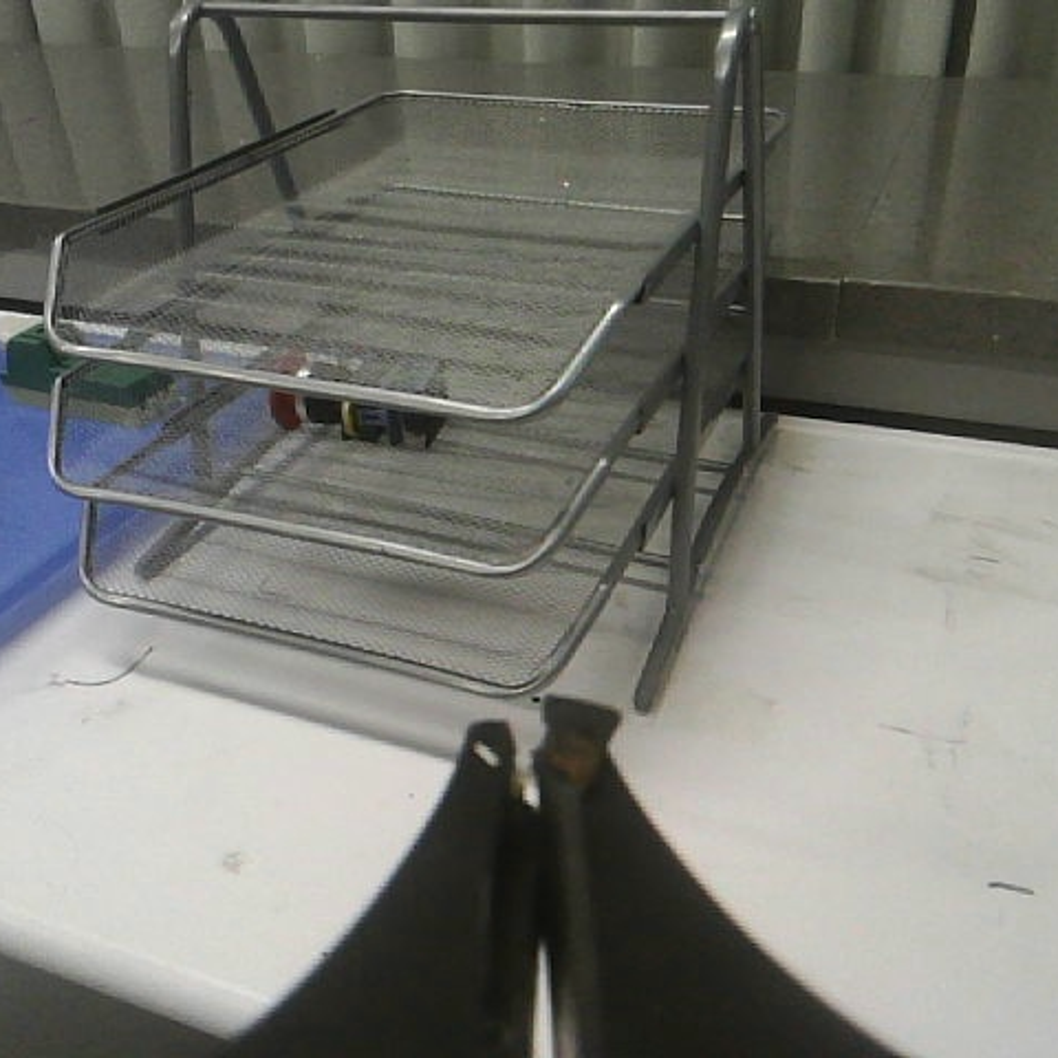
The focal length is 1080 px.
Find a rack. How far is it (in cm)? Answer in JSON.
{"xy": [437, 274], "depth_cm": 51.6}
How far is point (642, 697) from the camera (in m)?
0.478
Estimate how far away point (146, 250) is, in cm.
52.8
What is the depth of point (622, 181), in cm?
62.2
